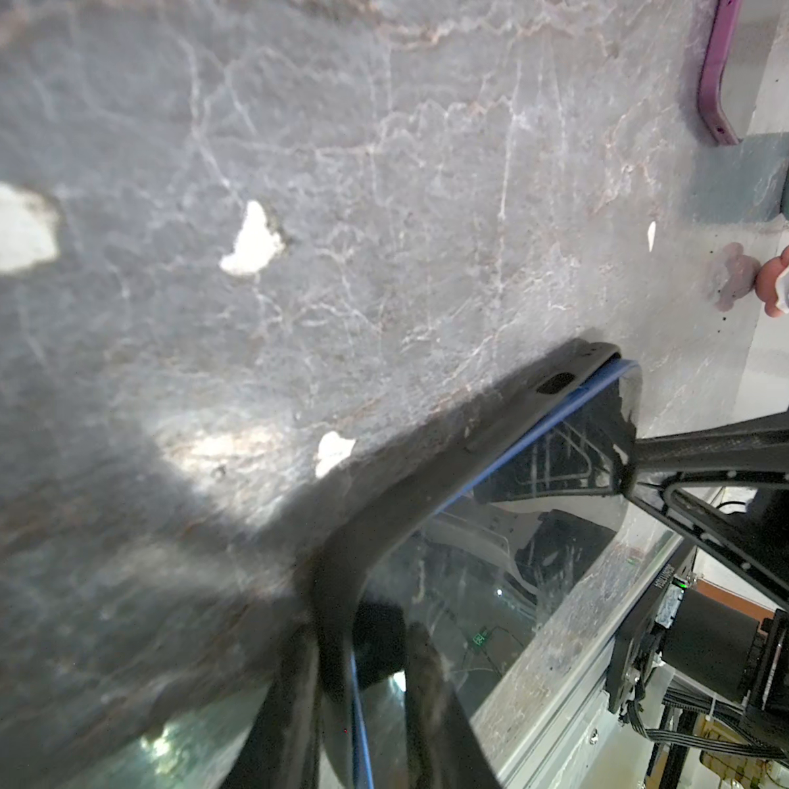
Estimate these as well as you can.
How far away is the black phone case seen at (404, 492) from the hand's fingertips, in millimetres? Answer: I estimate 32 mm.
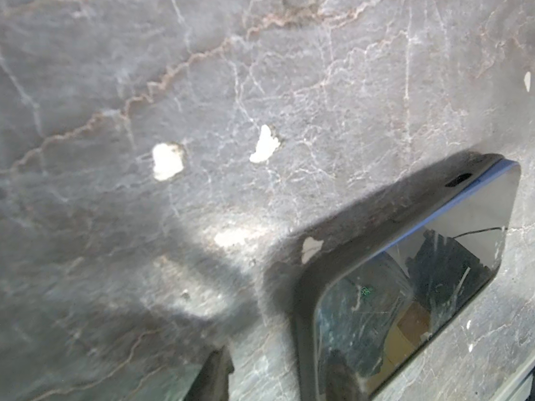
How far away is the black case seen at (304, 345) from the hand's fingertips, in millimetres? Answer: I estimate 21 mm.
